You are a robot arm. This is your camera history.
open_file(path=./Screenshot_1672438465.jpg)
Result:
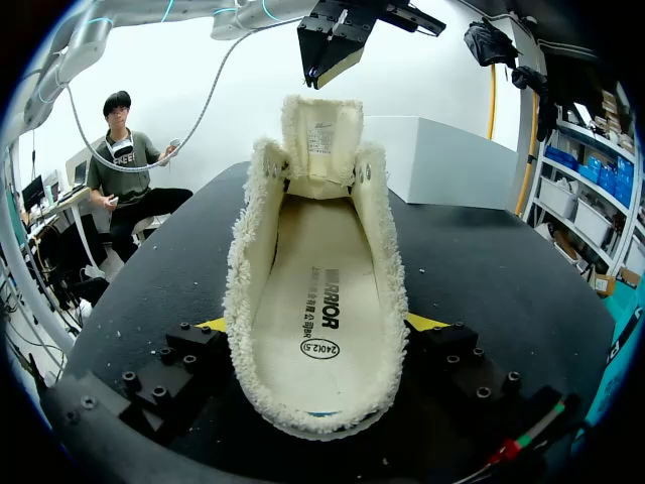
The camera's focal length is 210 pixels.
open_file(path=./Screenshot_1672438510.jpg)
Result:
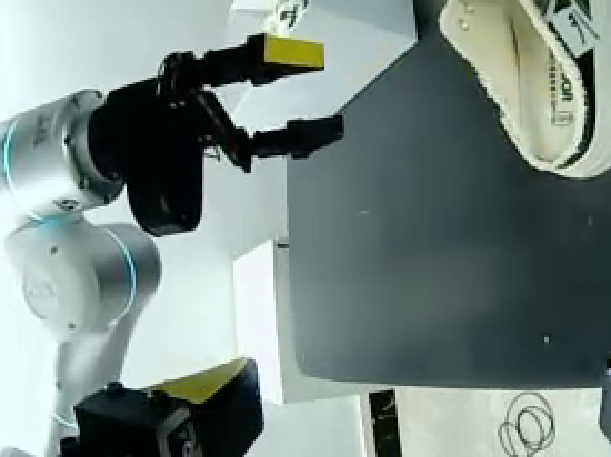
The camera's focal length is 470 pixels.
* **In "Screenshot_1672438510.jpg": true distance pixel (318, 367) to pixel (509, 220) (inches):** 16.4
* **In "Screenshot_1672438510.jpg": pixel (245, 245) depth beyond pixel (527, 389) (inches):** 52.7
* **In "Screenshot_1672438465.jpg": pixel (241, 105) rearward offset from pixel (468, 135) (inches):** 35.1
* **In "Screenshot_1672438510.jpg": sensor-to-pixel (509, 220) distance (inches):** 14.2
